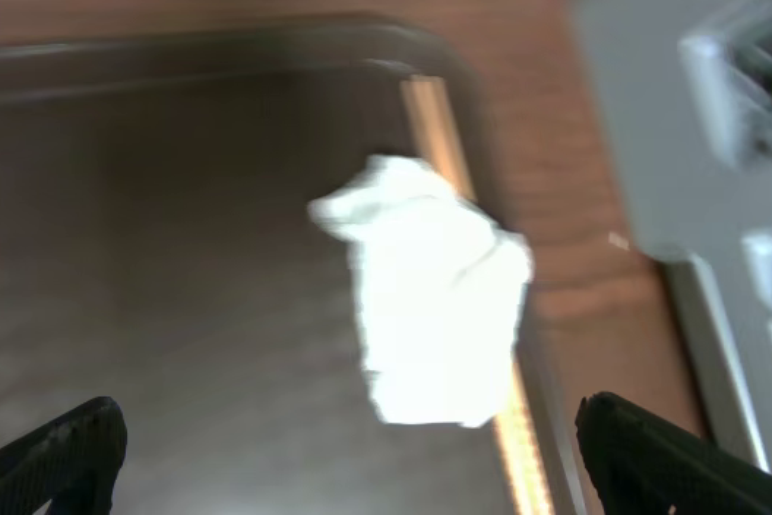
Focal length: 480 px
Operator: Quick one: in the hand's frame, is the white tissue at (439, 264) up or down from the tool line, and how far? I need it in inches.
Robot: For the arm to point straight at the white tissue at (439, 264), its up/down shift in the end effector's frame is 1.1 inches down.
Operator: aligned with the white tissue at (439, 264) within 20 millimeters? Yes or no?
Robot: No
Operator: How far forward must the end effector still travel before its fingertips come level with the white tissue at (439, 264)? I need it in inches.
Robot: To be level with the white tissue at (439, 264), the gripper must still advance 4.8 inches.
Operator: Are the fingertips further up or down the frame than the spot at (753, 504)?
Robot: The fingertips are further up in the frame.
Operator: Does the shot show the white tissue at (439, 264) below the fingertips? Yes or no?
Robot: No.
